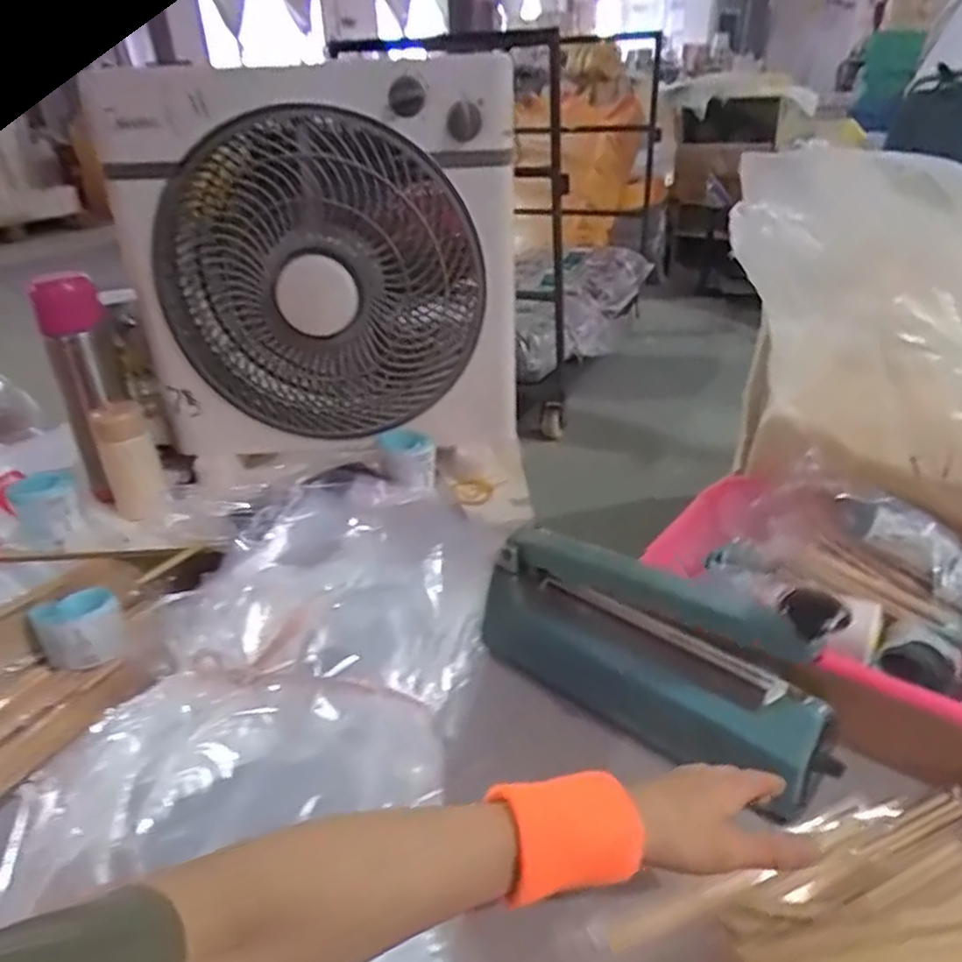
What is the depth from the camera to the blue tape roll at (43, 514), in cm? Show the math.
Edge pixels: (43, 471), (43, 549)
Actual size across the line of sight ≈ 8.1 cm
Apparent size = 549 - 471 = 78 px
Focal length ≈ 700 px
Distance = focal length · actual size / apparent size = 700 · 8.1 / 78 = 72.7 cm
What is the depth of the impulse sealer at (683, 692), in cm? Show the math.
Edge pixels: (495, 564), (843, 766)
Actual size across the line of sight ≈ 32.4 cm
Apparent size = √((843 - 495)² + (766 - 564)²) = 402 px
Distance = focal length · actual size / apparent size = 700 · 32.4 / 402 = 56.4 cm
